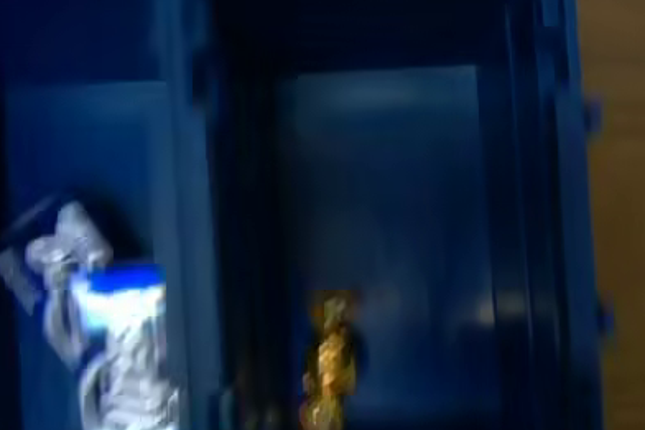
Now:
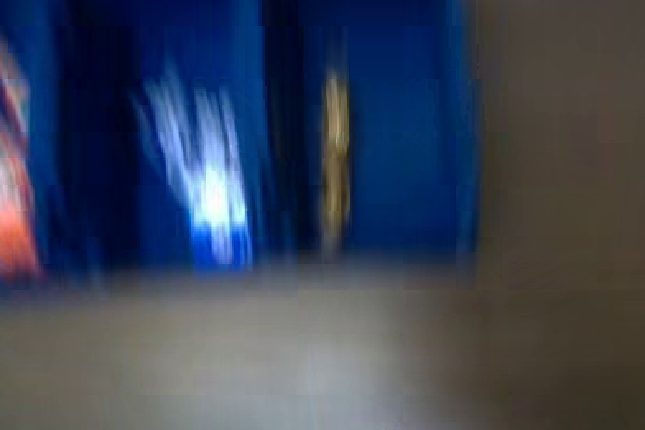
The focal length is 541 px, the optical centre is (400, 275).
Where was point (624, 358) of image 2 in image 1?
out of view
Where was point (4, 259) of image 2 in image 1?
out of view
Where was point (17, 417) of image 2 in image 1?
out of view
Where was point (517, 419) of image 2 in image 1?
out of view
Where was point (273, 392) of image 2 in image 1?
out of view
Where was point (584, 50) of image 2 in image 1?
out of view
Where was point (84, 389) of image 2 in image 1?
out of view
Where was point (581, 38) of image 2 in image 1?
out of view
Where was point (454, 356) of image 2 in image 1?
out of view
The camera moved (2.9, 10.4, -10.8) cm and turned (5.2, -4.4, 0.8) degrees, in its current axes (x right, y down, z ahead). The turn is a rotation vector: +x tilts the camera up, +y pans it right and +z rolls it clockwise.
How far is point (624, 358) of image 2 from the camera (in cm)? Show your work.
In image 1: out of view, so can't triangulate
Depth ≈ 30.0 cm
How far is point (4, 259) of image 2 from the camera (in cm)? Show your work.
In image 1: out of view, so can't triangulate
Depth ≈ 29.0 cm
